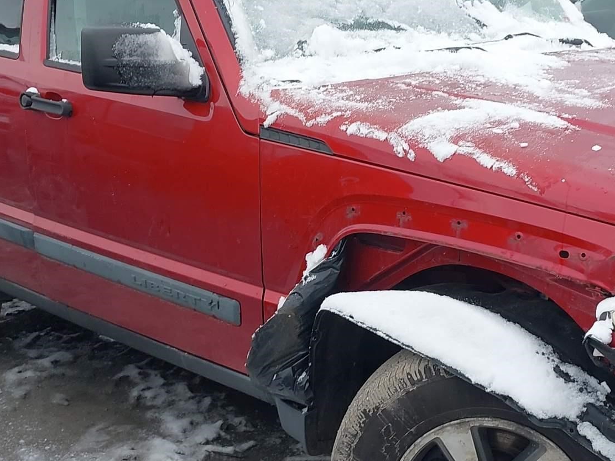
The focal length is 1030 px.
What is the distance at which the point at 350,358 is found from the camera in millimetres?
2982

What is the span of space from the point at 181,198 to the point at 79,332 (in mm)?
2151

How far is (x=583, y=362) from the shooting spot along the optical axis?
2.46 meters

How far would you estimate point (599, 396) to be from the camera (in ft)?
7.85

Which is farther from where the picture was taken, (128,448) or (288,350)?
(128,448)

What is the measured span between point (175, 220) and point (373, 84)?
2.65 feet

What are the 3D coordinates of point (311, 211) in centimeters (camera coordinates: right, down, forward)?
(1, -5, 295)

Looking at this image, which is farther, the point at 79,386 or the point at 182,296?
the point at 79,386

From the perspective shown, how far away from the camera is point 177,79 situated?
10.3 ft

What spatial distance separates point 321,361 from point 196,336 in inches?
26.9

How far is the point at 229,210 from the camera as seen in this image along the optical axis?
3.21 meters

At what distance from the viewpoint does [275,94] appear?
120 inches

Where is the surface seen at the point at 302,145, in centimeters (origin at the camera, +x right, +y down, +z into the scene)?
(-1, -24, 293)

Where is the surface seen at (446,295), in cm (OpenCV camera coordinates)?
(37, 17, 270)

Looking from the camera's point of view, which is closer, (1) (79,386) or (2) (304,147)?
(2) (304,147)

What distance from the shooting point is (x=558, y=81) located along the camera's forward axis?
10.5 ft

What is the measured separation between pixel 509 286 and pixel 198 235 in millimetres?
1077

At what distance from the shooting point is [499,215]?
2.49 meters

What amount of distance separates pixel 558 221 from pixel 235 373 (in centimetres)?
139

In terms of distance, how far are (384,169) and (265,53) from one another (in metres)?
0.69

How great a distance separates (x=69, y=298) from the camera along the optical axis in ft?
13.2

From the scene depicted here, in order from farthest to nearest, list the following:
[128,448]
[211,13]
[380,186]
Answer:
[128,448] → [211,13] → [380,186]

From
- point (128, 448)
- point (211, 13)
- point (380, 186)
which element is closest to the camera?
point (380, 186)
